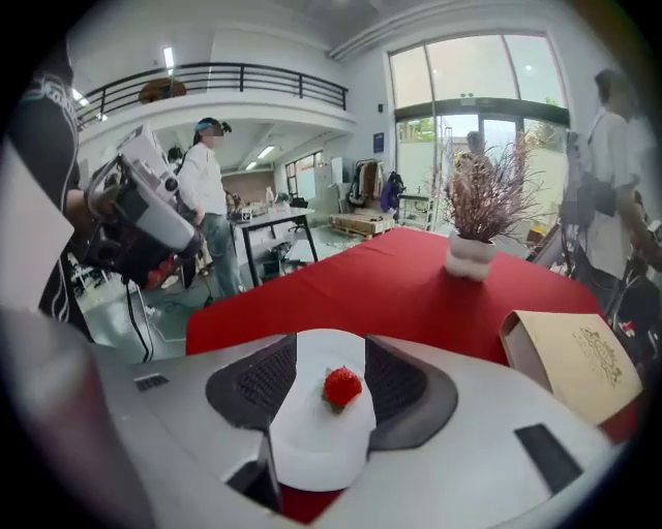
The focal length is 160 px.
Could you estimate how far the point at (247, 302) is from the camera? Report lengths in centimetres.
~24.7 centimetres
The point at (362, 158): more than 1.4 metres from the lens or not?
Yes
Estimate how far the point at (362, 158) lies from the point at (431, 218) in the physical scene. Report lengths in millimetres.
~2013 millimetres
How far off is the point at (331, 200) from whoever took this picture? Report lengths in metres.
~3.769 metres
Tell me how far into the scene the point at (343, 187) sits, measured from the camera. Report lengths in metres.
~3.518 metres
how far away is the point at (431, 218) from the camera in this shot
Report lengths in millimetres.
~2695 millimetres
